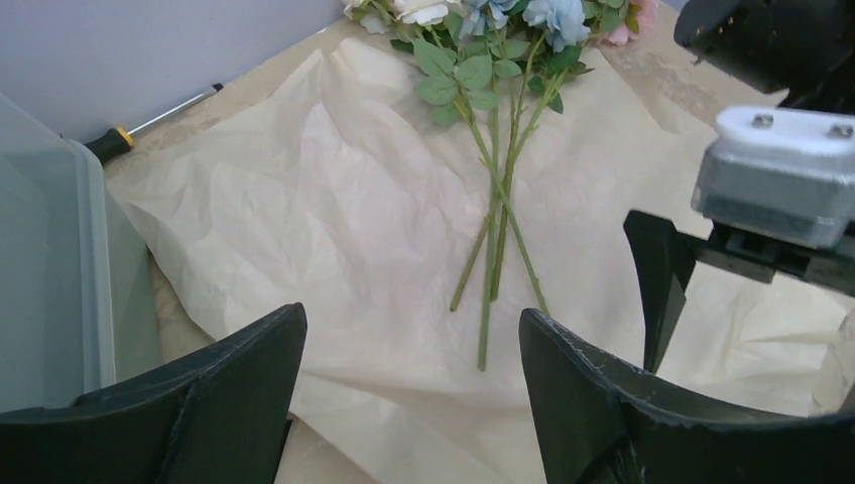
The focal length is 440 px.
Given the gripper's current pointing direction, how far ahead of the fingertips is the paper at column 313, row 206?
About 20.4cm

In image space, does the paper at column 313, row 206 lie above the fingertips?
Yes

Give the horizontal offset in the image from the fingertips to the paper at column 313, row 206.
Left: 10.0cm

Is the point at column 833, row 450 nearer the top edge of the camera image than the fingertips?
No

